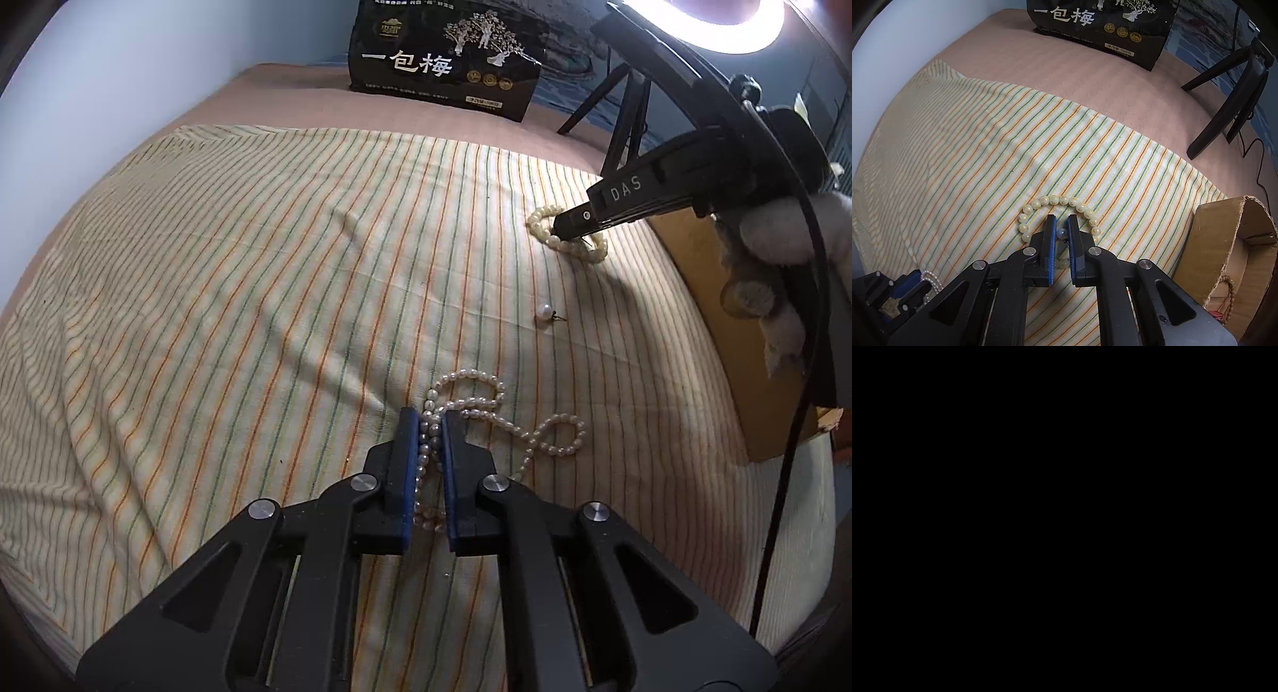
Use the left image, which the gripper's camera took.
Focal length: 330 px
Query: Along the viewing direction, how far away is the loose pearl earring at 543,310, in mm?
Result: 153 mm
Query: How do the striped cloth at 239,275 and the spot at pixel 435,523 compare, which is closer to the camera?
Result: The spot at pixel 435,523
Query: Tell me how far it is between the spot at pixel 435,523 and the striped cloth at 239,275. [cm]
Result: 14.2 cm
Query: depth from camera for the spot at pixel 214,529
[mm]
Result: 84 mm
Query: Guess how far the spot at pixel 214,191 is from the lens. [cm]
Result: 17.4 cm
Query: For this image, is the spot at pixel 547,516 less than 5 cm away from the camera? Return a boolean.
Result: False
